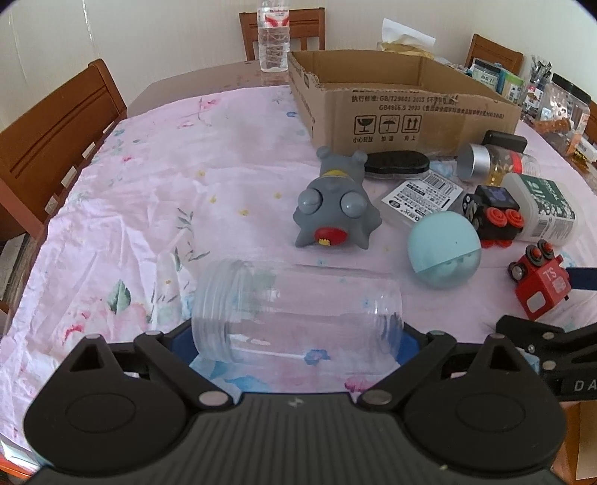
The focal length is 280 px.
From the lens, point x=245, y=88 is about 17 in away.
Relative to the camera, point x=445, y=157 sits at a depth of 10 in.
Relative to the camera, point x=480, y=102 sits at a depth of 8 in.
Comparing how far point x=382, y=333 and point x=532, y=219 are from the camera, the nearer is point x=382, y=333.
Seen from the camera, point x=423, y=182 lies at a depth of 9 in.
